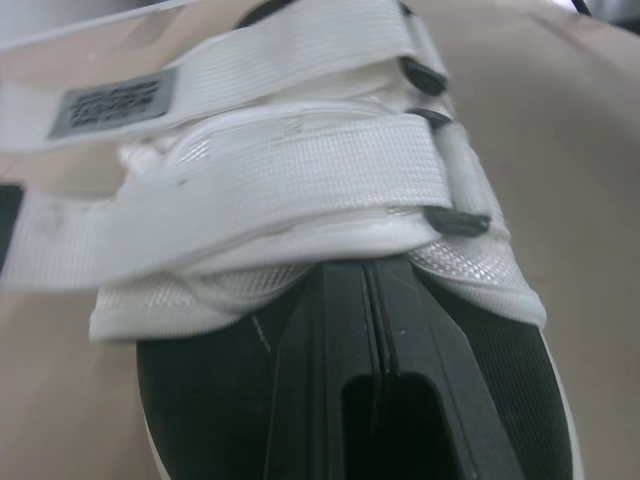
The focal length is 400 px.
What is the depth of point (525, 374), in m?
0.081
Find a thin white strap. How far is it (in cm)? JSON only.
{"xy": [181, 217], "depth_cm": 8.7}
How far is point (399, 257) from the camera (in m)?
0.075
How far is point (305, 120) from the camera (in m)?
0.095
